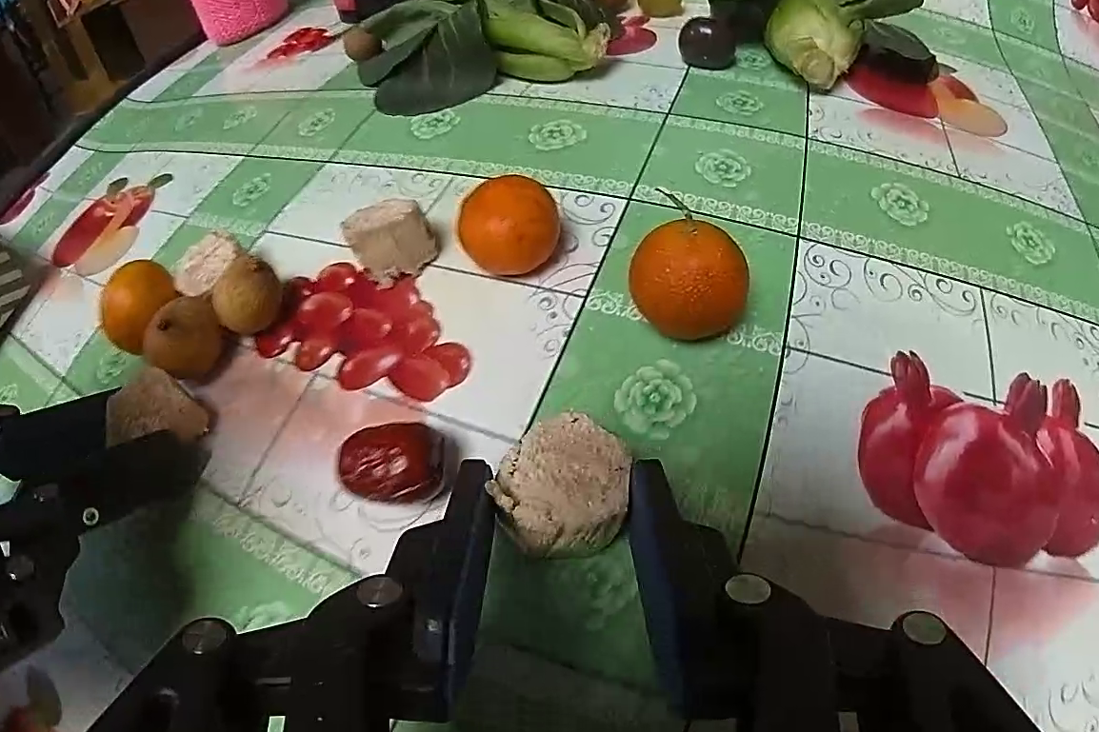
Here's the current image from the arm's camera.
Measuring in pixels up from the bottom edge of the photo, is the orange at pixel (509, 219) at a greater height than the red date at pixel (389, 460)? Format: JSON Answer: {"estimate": "yes"}
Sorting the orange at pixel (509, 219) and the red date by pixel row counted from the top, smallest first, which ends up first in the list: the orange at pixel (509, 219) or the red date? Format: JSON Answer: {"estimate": "the orange"}
